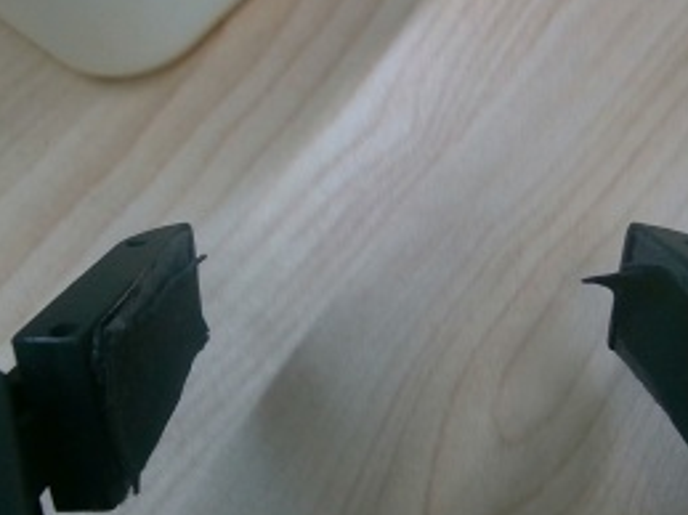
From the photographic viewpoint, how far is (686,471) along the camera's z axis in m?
0.101

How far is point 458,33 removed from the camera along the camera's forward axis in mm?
147

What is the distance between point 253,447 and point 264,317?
2.7 cm

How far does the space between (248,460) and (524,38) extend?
0.388 feet

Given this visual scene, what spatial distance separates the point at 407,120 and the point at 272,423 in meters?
0.076

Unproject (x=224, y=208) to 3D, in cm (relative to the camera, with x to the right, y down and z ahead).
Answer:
(-2.8, -1.1, 13.7)

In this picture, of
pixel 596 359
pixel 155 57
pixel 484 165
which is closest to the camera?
pixel 596 359

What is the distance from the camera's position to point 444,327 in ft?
0.387

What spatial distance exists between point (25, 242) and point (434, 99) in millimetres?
105

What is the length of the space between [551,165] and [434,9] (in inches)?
2.17

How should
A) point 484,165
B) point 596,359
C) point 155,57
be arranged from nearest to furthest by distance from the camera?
1. point 596,359
2. point 484,165
3. point 155,57

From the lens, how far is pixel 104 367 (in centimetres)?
7.0

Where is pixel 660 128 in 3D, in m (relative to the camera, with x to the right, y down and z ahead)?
(0.072, -0.029, 0.128)

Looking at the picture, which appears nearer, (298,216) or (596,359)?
(596,359)

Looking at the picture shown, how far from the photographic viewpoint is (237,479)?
0.113 m

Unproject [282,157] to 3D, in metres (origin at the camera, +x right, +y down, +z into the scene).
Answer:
(-0.015, -0.024, 0.140)

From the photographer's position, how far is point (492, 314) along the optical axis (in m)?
0.117

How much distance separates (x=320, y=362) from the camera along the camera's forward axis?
0.391 feet

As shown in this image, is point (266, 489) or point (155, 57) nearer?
point (266, 489)

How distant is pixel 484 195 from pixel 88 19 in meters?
0.105

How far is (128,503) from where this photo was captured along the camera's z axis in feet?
0.377

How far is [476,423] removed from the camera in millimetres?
110
